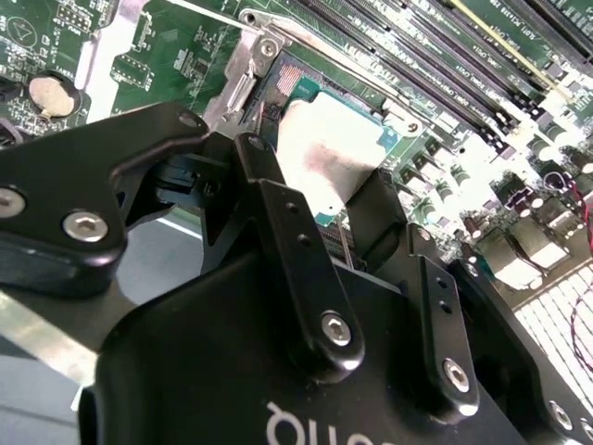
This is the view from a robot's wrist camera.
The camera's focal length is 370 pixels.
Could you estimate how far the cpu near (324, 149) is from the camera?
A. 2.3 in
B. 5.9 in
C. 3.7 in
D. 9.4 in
B
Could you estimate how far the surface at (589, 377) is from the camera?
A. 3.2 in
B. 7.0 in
B
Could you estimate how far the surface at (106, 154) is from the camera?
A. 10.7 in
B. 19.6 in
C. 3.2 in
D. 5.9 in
C
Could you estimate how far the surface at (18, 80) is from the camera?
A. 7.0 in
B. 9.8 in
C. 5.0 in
A
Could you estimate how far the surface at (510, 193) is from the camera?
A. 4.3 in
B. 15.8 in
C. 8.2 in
C
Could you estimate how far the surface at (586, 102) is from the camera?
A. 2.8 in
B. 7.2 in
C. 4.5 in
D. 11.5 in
B
